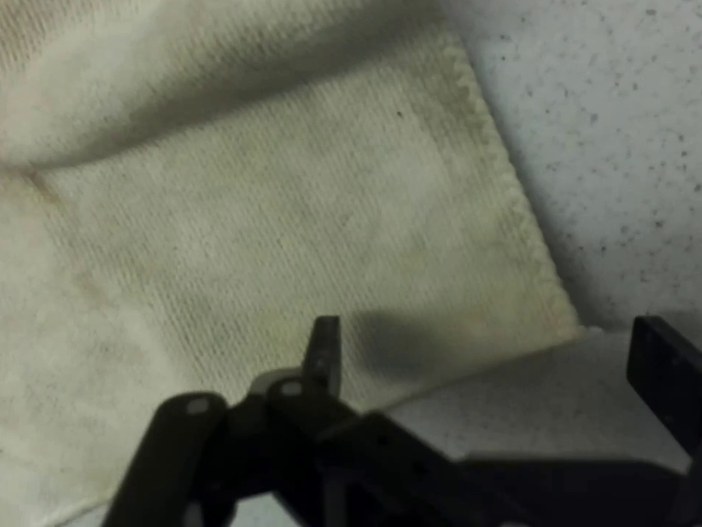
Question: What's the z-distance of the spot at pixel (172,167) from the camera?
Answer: 175 millimeters

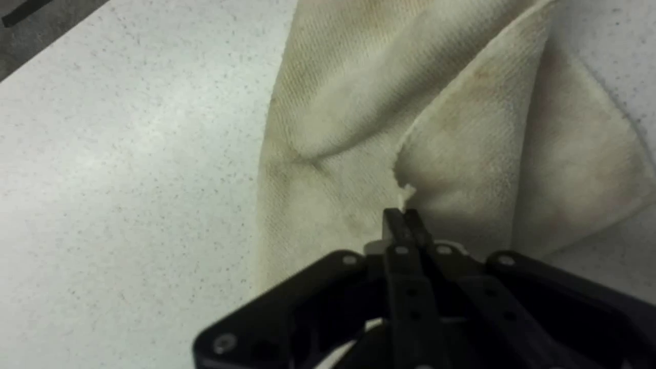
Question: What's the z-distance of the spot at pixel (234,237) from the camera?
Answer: 244 millimeters

